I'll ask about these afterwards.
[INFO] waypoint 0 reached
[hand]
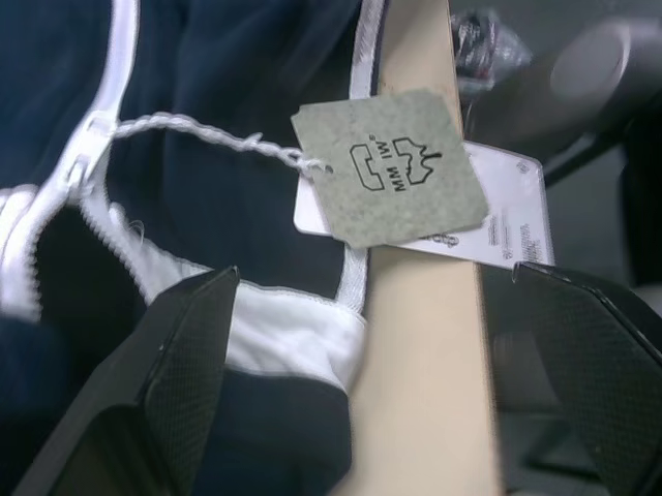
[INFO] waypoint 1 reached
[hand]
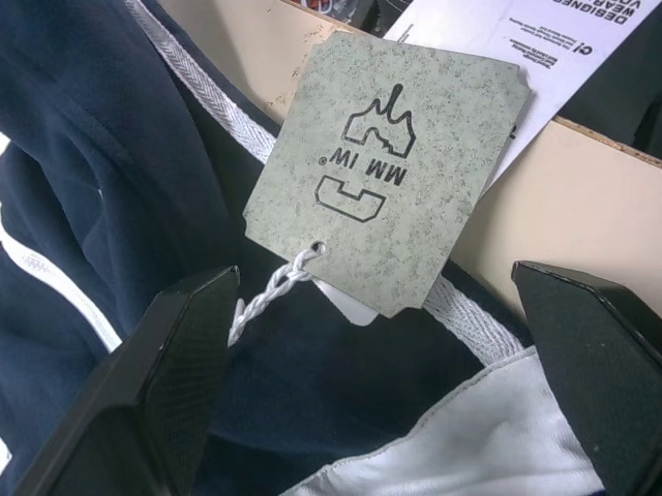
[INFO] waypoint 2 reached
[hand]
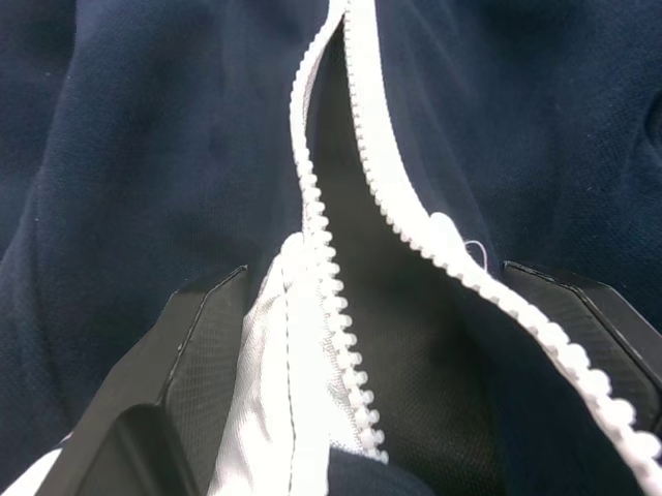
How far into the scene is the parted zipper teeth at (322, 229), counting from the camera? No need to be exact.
95 millimeters

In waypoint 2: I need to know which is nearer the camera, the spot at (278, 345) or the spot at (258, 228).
the spot at (278, 345)

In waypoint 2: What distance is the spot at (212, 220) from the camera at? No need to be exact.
102 millimeters

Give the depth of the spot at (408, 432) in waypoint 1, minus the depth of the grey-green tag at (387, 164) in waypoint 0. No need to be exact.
-76 millimeters

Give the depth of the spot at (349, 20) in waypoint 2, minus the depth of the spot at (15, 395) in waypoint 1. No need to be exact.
-63 millimeters

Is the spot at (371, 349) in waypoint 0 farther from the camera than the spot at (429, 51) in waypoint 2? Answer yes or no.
yes

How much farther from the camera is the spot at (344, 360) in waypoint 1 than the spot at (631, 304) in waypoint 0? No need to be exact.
45 millimeters

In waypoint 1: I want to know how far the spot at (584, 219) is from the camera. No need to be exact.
96 millimeters

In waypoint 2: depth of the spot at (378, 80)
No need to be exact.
100 millimeters

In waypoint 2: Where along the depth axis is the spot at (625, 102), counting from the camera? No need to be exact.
92 millimeters

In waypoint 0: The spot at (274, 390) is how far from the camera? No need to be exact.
138 millimeters

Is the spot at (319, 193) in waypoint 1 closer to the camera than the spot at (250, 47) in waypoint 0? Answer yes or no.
yes

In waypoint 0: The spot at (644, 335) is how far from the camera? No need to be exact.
64 millimeters

